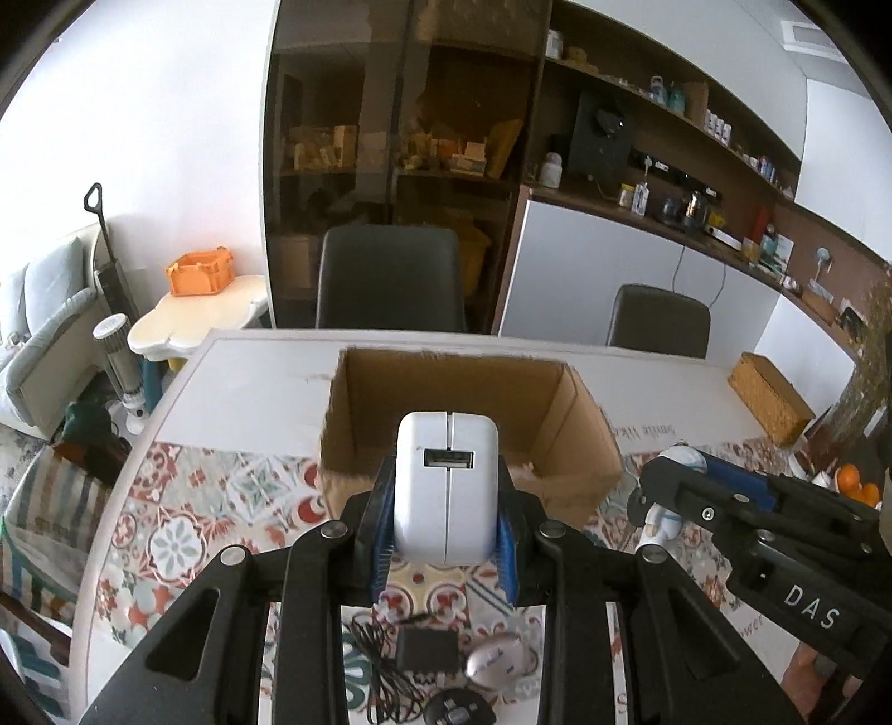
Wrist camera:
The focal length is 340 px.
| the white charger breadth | 29mm. |
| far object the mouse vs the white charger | The mouse. |
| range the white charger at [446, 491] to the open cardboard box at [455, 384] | 256mm. |
